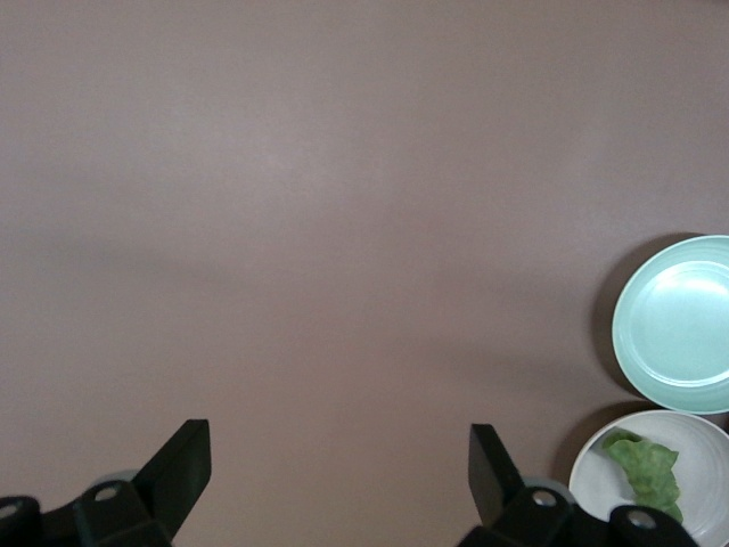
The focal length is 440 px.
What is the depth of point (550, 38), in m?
0.47
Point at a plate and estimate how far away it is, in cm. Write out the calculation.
Position in the image: (672, 310)
Endpoints: (670, 246), (670, 408)
Span in pixels = 408 - 246 = 162 px
Physical span ≈ 18.1 cm
Distance = focal length × physical span / span in pixels = 440 × 18.1 / 162 = 49.2 cm
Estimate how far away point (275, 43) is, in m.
0.49
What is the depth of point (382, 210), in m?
0.50
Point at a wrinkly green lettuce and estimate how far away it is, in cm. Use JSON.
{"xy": [646, 462], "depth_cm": 46.1}
